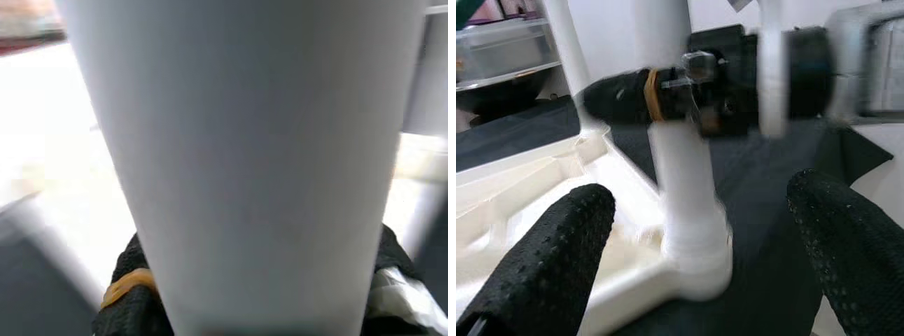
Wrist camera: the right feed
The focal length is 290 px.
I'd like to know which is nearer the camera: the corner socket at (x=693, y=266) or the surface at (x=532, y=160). the corner socket at (x=693, y=266)
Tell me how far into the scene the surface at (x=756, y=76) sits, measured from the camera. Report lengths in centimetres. 12.6 centimetres
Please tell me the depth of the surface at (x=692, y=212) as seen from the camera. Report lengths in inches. 8.0 inches
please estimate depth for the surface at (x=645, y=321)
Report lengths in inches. 7.8 inches
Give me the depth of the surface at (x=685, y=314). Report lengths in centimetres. 19.6 centimetres
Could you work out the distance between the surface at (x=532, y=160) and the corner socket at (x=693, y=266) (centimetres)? 29.4 centimetres
